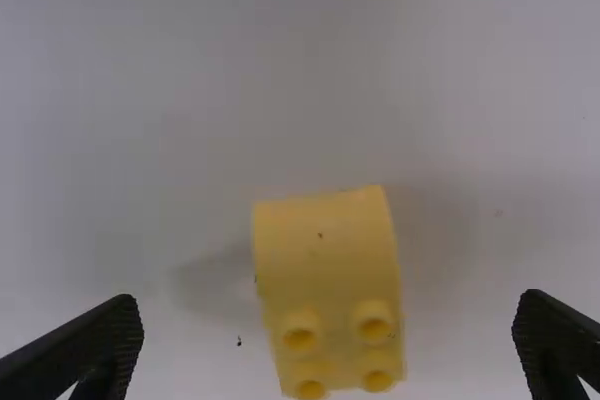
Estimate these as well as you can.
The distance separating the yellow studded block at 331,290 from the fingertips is 1.3 cm.
